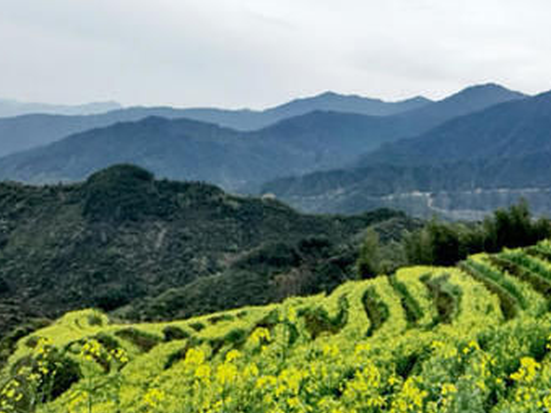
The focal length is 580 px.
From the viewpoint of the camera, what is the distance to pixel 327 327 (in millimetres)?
24611

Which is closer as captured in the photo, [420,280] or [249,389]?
[249,389]

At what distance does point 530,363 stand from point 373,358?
6.34 metres

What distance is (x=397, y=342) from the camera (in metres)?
15.0

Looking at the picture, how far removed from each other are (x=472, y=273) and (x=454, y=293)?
596cm

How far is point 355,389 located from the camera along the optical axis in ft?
25.5

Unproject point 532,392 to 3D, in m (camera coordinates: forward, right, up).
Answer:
(7.00, 3.31, -2.42)

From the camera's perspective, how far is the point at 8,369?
23676mm

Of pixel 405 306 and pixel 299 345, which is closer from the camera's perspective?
pixel 299 345

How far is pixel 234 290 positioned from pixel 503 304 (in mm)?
61612

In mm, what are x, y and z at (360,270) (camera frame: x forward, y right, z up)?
(55740, 8284, -6298)

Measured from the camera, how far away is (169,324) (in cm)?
3187

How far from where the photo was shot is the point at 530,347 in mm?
12653

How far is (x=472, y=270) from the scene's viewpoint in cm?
3066

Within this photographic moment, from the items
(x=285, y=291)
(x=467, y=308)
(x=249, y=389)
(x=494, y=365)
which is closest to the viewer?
(x=249, y=389)

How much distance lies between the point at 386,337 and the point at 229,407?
39.0ft

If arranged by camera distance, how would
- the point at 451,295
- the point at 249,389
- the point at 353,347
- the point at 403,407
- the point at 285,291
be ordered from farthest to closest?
1. the point at 285,291
2. the point at 451,295
3. the point at 353,347
4. the point at 249,389
5. the point at 403,407

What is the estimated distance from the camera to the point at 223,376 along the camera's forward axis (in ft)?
20.5

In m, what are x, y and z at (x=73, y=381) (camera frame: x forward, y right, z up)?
(22.41, -7.17, -6.39)

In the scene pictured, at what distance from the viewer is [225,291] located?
80472 millimetres

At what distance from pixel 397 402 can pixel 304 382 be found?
432cm

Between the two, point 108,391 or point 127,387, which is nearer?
point 108,391

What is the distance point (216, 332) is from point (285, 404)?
2019 centimetres
